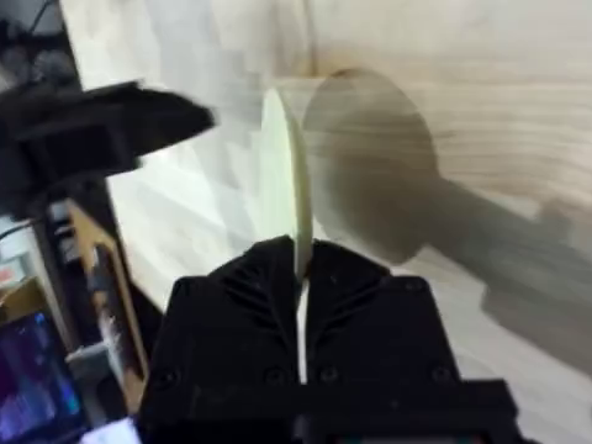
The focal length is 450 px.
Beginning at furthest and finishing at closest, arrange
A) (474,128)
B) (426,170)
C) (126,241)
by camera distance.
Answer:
1. (126,241)
2. (426,170)
3. (474,128)

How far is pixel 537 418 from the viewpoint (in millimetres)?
209

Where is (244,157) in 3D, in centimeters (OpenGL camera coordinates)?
(-4.0, 5.1, -35.6)

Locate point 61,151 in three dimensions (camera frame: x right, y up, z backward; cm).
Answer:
(-13.5, 4.1, -25.8)

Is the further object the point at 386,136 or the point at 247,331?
the point at 386,136

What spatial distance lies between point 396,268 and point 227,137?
0.614ft

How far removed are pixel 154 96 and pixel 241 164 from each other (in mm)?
88

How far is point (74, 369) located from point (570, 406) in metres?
1.951

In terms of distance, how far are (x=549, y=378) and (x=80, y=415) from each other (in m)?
1.923

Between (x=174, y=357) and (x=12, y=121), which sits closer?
(x=174, y=357)

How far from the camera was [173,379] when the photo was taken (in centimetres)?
11.5

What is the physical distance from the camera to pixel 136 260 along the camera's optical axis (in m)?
0.773

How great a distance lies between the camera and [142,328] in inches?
52.52

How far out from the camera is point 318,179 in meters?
0.285

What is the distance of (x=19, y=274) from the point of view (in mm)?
2461

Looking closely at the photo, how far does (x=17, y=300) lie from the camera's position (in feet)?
7.577

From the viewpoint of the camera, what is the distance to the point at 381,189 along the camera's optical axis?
242 mm

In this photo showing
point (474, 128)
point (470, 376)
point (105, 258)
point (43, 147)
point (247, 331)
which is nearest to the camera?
point (247, 331)

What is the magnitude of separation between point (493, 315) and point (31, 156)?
26.0cm

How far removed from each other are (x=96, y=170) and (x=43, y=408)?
1.765m

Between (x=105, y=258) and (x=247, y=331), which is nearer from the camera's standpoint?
(x=247, y=331)

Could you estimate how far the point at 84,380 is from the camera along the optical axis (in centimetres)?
180.9

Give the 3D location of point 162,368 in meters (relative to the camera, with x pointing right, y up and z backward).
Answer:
(-0.035, -0.038, -0.117)
